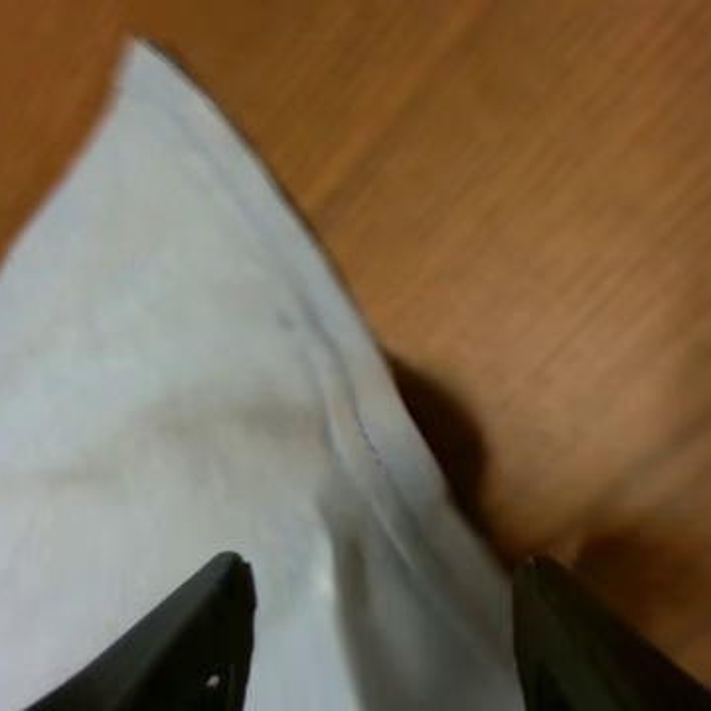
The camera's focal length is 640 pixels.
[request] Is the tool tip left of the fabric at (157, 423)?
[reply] no
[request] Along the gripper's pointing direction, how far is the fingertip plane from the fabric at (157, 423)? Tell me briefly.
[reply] 2.8 in along the approach axis.
